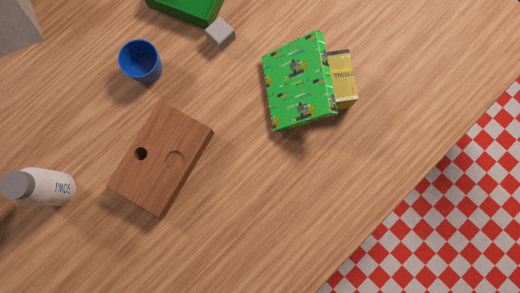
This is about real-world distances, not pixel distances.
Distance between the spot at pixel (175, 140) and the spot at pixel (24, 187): 6 inches
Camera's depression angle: 81 degrees
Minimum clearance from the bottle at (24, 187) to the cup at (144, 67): 6 inches
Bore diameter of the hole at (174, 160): 1 inch
